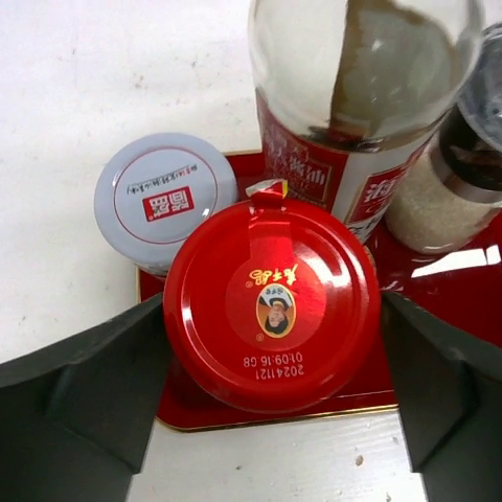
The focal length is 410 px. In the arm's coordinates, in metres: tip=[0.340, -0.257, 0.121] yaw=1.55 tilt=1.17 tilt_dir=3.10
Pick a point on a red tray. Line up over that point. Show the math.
Red tray: at (478, 287)
Going straight down, the gripper lands at: (277, 302)
Gap right in the picture ≈ 0.131 m
Gap up in the picture ≈ 0.030 m
Picture right, in the arm's axes = (cos(yaw), sin(yaw)) = (cos(1.55), sin(1.55)) = (0.021, 1.000)
Picture up, in the arm's axes = (-sin(yaw), cos(yaw)) = (-1.000, 0.021)
Move = gap right × picture right + gap up × picture up = 0.131 × (0.021, 1.000) + 0.030 × (-1.000, 0.021) = (-0.027, 0.132) m
New position = tip + move = (0.340, -0.257) + (-0.027, 0.132) = (0.313, -0.125) m
Length of the move = √((-0.027)² + 0.132²) = 0.135 m
Lined up to begin with (within 0.02 m)? 0.135 ≥ 0.02, so no
